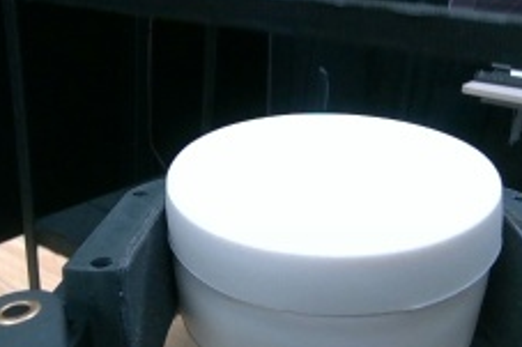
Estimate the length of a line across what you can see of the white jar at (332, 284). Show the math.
Physical size ≈ 4.8 cm
Opposite edges: (178, 284), (486, 284)
Apparent size = 486 − 178 = 308 px
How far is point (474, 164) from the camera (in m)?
0.087
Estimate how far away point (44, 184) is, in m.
1.361
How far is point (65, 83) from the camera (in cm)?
133.7
